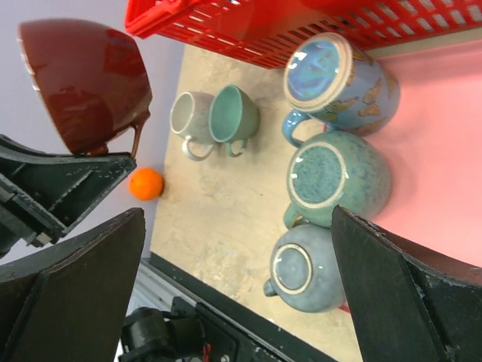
> In this wrist-cam shot, is the handle @ <190, 155> on the left or the right side of the fingers?
left
> Is the gripper going to be short of the red mug @ <86, 67> even after moving 7 in in the direction it points?
no
> gripper has to go left to reach the rounded teal glazed mug @ <336, 169>?
no
